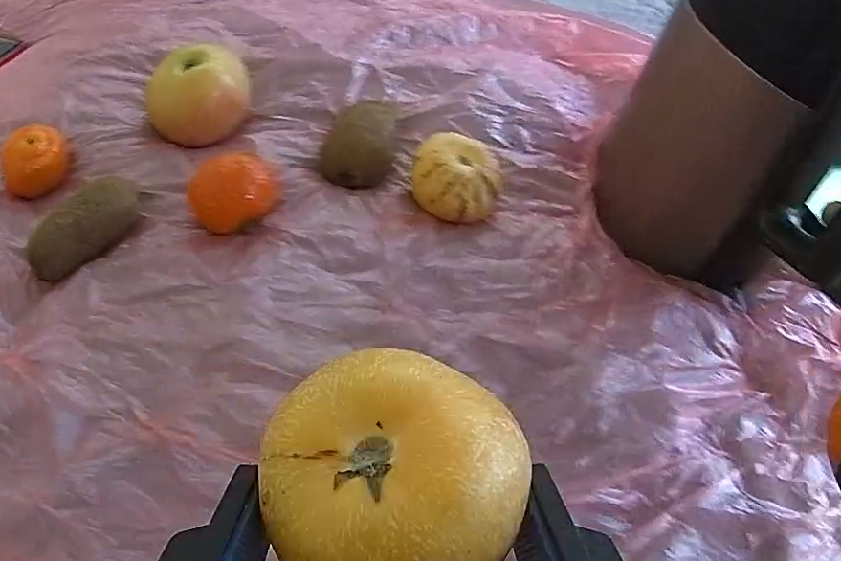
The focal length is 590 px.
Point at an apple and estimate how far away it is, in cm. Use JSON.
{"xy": [198, 95], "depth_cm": 32.0}
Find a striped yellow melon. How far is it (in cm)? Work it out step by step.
Location: (457, 175)
Edge pixels: (412, 164), (499, 193)
Apparent size = sqrt((499 - 412)**2 + (193 - 164)**2) = 92 px
Actual size ~ 5.1 cm
Distance from the camera = focal length * actual size / apparent size = 590 * 5.1 / 92 = 32.7 cm
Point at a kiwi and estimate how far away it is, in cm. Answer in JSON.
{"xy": [84, 228], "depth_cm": 27.3}
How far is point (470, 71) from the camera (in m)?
0.396
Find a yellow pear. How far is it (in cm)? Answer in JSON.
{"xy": [392, 486], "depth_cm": 9.3}
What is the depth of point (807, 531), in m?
0.222
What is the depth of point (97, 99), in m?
0.348
